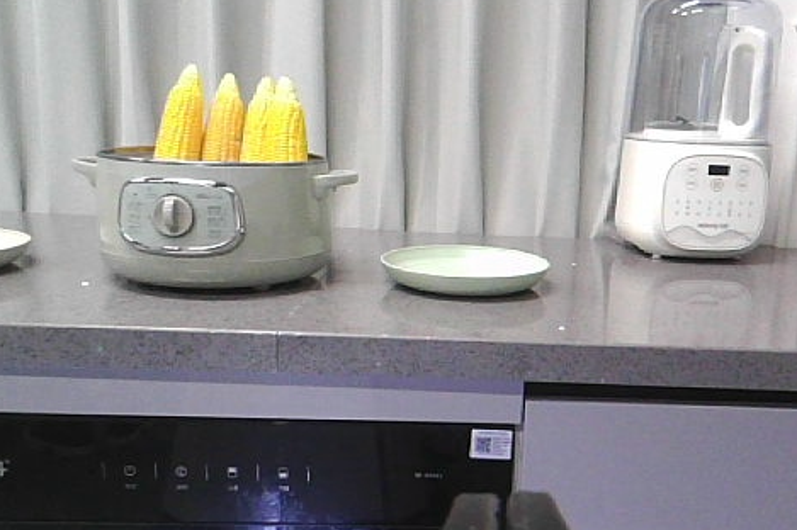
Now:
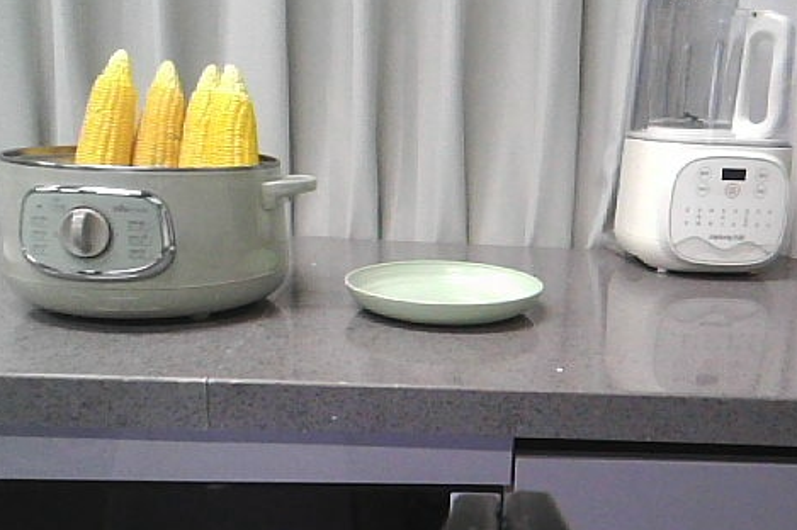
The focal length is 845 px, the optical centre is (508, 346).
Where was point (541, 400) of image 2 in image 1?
[546, 351]
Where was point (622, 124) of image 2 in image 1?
[622, 127]
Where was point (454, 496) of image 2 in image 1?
[475, 432]
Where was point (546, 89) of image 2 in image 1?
[553, 95]
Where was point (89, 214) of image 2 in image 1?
[176, 201]
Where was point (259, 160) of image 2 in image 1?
[308, 158]
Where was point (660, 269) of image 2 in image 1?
[654, 255]
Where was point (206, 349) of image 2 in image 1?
[271, 311]
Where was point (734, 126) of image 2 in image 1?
[720, 128]
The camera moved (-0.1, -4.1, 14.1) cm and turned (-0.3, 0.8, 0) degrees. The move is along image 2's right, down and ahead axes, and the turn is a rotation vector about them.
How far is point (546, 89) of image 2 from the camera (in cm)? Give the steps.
In image 1: (553, 95)
Lens distortion: small
With the camera's turn undone = (553, 95) rotated by (0.3, -0.8, 0) degrees = (541, 90)
Disparity in x = 541 - 546 = -5 px, too small to triangulate
Depth ≈ 117.1 cm
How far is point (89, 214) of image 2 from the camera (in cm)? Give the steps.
In image 1: (176, 201)
Lens distortion: small
With the camera's turn undone = (176, 201) rotated by (0.3, -0.8, 0) degrees = (162, 196)
Disparity in x = 162 - 89 = 73 px
Pixels from centre = 162 - 508 = -346 px
Depth = (focal length × move right - pixels from centre × move ahead) / disparity = (845 × (-0.1) - (-346) × 14.1) / 73 = (-84.5 - (-4878.6)) / 73 = 4794.1 / 73 = 65.7 cm
